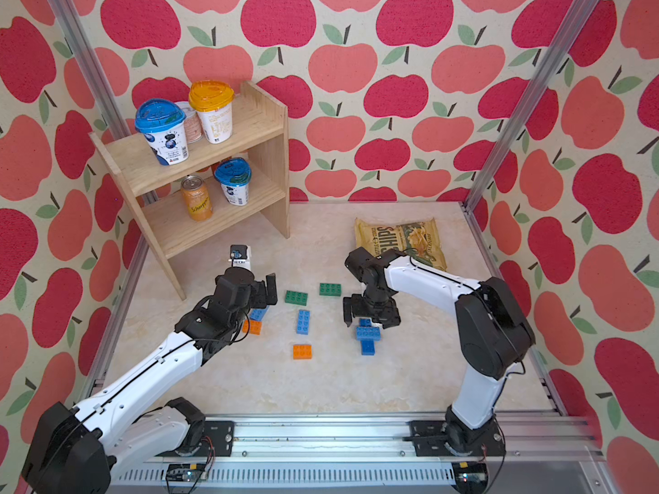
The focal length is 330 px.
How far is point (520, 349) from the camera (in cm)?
50.5
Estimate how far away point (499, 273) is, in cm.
110.0
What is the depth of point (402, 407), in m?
0.80
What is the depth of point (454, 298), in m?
0.53
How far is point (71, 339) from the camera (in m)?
0.83
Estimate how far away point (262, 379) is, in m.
0.85
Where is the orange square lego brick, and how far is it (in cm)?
(300, 351), 87.1 cm
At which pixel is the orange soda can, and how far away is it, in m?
(196, 195), 0.818 m
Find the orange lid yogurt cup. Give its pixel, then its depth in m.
(217, 126), 0.722 m
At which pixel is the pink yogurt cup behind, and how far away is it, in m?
(196, 135), 0.760 m
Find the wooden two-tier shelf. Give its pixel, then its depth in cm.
(261, 141), 79.2 cm
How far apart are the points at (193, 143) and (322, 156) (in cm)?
48.9
